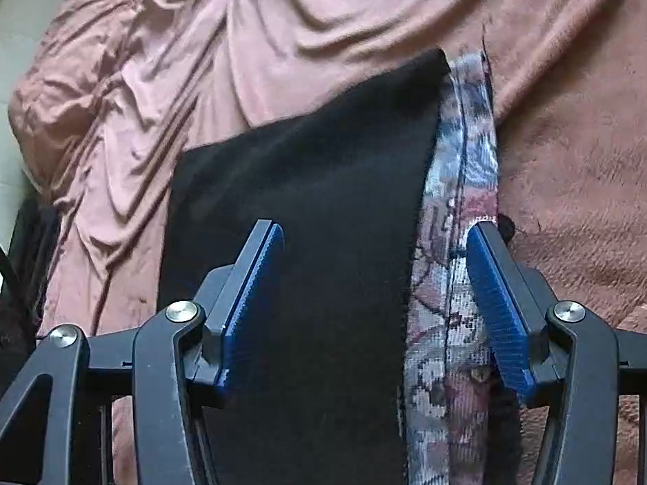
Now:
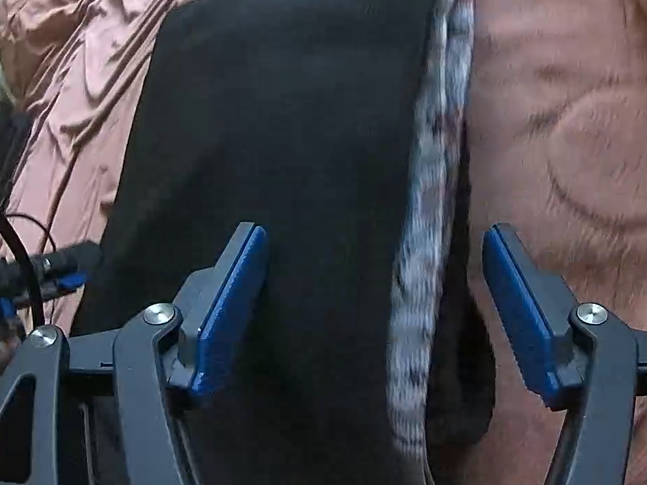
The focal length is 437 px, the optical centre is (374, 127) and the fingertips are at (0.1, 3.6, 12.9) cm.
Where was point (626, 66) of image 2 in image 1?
out of view
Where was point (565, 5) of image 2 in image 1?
[621, 190]
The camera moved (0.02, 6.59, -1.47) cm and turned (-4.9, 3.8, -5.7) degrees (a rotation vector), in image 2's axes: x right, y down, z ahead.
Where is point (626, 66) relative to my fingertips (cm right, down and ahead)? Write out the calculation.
In image 1: out of view, so can't triangulate
Depth by eye ≈ 13.3 cm
Right of the camera ≈ 8.8 cm
Down from the camera ≈ -2.1 cm
Offset = (right, down, depth) − fingertips = (8.8, -2.1, 13.3) − (0.1, 3.6, 12.9) = (8.7, -5.7, 0.4) cm
Between the fingers? no
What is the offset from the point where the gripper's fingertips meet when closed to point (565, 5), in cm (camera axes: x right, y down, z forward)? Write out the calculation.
In image 1: (621, 190)
Lens distortion: too large to triangulate
Depth by eye ≈ 15.6 cm
Right of the camera ≈ 7.5 cm
Down from the camera ≈ -4.8 cm
Offset = (right, down, depth) − fingertips = (7.5, -4.8, 15.6) − (0.1, 3.6, 12.9) = (7.4, -8.4, 2.7) cm
Between the fingers? no
